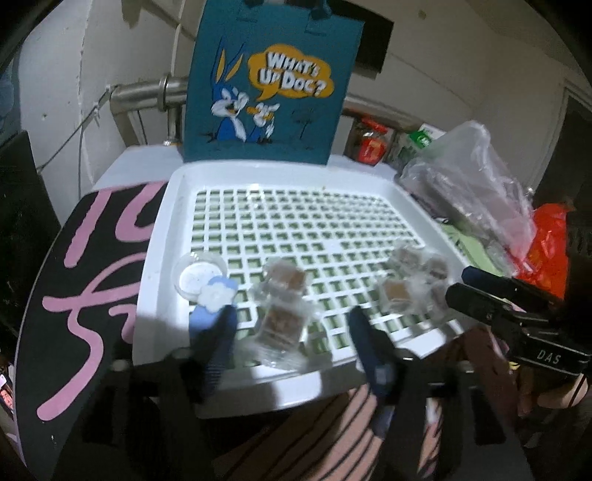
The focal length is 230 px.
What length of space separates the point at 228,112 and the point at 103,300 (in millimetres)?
312

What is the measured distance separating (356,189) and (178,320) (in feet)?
0.936

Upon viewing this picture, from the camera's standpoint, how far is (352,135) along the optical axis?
45.7cm

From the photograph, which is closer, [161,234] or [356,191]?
[161,234]

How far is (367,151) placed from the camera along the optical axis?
0.449 m

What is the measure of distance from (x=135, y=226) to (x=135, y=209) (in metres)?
0.033

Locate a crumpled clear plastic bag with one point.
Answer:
[466,185]

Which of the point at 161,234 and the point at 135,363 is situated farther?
the point at 161,234

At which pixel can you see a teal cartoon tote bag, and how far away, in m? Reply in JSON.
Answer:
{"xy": [273, 93], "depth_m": 0.299}

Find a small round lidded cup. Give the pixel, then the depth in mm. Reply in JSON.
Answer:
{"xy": [197, 278], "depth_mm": 159}

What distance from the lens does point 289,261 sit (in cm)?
19.3

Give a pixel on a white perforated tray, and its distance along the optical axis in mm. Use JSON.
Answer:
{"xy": [148, 314], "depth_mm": 107}

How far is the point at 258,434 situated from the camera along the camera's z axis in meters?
0.101

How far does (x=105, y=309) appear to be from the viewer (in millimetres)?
128

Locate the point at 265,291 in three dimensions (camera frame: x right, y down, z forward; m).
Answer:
(-0.018, 0.027, 0.146)

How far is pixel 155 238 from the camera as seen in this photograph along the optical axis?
0.148 m

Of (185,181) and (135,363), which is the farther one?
(185,181)

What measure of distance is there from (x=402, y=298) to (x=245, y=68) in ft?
1.199

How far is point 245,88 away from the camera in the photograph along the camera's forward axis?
28.3 cm

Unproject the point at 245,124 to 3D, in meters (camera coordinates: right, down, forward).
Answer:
(-0.077, -0.202, 0.323)

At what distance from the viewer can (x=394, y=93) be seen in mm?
1337
